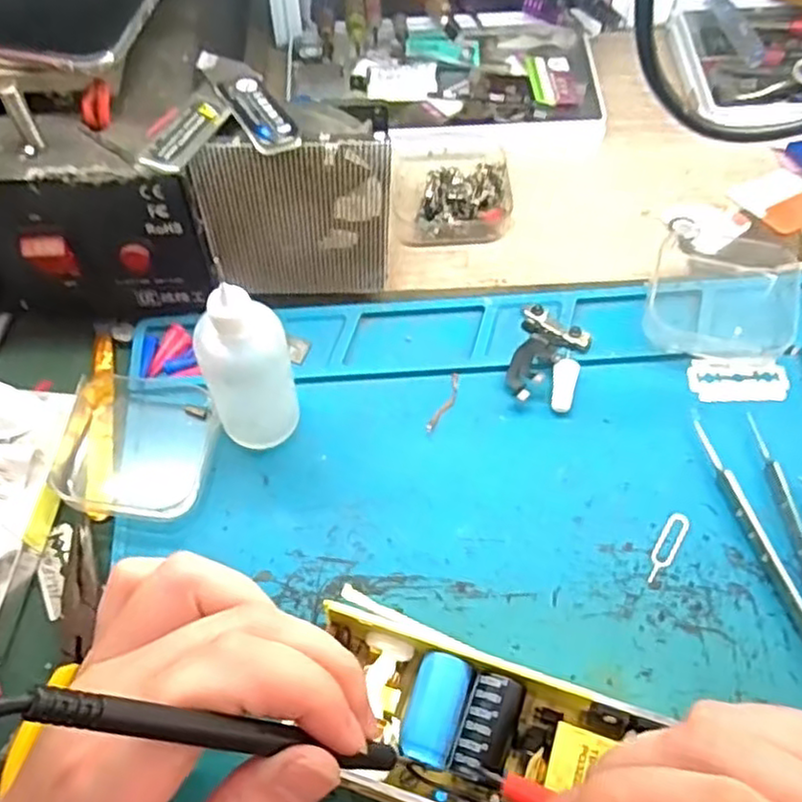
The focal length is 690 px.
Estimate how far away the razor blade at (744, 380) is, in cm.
31.1
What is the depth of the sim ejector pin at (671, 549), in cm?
28.0
